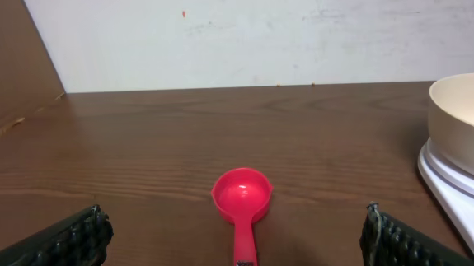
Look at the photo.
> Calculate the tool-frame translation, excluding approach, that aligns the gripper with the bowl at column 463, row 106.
0.284 meters right; 0.048 meters down
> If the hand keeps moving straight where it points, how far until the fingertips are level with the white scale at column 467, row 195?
0.141 meters
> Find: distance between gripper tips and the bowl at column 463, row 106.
0.376 meters
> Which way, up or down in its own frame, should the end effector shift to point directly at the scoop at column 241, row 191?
down
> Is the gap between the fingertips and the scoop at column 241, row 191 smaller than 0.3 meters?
yes
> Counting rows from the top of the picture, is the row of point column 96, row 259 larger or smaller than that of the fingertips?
larger
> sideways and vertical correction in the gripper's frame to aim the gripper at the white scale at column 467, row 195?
0.232 meters right; 0.105 meters down
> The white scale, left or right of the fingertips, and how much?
0.232 meters right
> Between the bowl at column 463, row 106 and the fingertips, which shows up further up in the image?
the bowl at column 463, row 106
